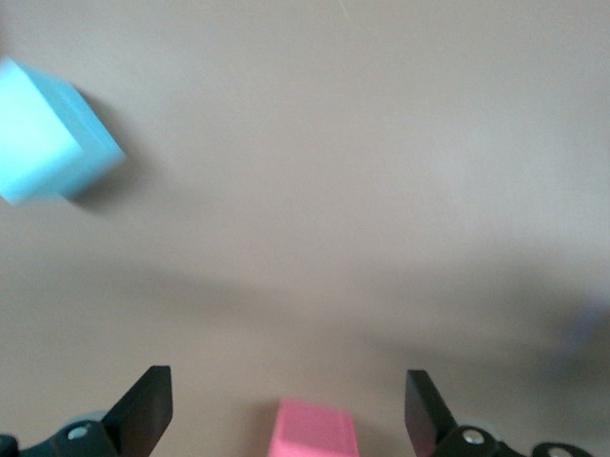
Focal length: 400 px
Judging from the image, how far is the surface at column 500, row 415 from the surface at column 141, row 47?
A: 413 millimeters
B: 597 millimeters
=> A
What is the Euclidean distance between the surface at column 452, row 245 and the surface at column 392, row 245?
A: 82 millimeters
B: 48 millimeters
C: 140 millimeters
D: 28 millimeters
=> B
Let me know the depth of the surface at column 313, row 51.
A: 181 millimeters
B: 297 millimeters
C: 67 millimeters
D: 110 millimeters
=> B
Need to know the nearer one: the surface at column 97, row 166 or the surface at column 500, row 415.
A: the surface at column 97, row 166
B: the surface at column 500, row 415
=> A
